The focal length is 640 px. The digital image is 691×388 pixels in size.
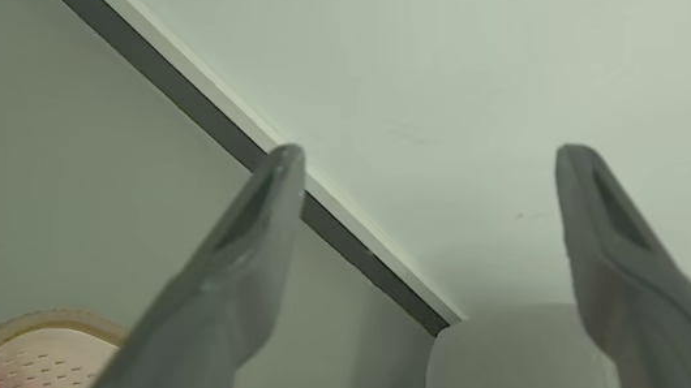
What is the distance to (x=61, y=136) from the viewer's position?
0.641 m

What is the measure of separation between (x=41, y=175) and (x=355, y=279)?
44.8 centimetres

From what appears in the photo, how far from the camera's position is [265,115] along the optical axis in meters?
0.767

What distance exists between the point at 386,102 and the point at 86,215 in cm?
33.2

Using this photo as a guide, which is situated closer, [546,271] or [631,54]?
[631,54]

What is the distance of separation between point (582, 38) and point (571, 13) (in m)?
0.032

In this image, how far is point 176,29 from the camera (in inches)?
27.76

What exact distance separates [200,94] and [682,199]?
61.2 cm

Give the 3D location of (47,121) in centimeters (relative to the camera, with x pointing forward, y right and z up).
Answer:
(63.4, -28.2, 7.0)

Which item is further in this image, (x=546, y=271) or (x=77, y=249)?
(x=546, y=271)

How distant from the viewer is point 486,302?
94.4cm

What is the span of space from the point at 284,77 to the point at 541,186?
346mm

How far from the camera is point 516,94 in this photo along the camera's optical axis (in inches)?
27.63

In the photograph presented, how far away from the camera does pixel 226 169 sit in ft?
2.647

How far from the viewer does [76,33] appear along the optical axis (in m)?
0.699

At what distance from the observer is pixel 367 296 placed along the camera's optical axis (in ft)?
3.033

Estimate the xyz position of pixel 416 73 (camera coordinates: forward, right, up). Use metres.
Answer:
(0.700, 0.080, 0.136)

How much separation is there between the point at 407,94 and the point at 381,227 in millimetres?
216

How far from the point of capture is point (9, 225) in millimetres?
568

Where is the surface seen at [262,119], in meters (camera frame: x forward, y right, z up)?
(0.770, -0.097, 0.091)
